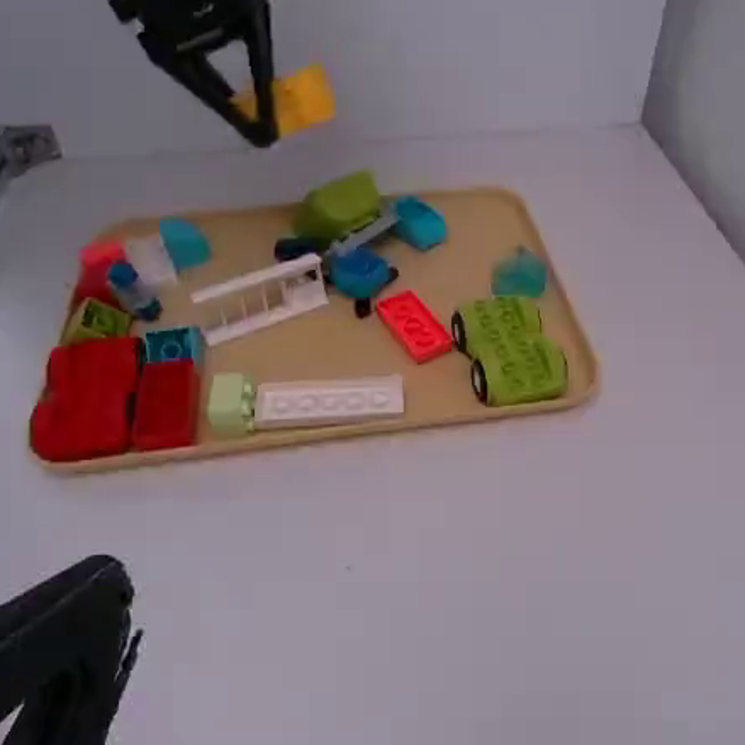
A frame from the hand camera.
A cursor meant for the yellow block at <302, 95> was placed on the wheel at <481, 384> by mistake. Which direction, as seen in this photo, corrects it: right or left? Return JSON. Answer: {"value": "left"}
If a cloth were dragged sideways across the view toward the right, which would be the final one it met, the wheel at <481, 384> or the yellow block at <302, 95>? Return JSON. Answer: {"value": "the wheel"}
